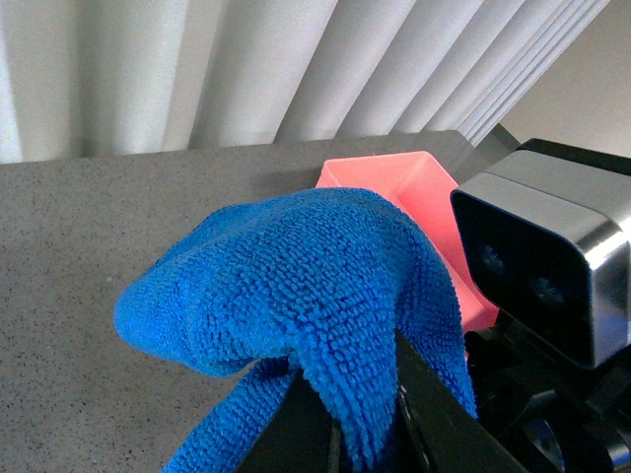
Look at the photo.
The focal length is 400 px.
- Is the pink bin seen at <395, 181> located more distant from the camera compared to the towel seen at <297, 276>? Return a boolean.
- true
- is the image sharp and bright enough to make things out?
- Yes, it's evenly lit and mostly clear, with the gripper in shadow at the bottom.
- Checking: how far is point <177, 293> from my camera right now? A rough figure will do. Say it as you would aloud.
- one hundred two millimetres
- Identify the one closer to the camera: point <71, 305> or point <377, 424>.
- point <377, 424>
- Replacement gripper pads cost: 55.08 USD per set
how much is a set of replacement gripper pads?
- 55.08 USD
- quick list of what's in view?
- blue towel, pink bin, grey surface, silver-and-black device
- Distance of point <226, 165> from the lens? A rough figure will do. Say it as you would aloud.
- six hundred nine millimetres
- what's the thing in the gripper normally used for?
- It's normally used for drying or wiping things.
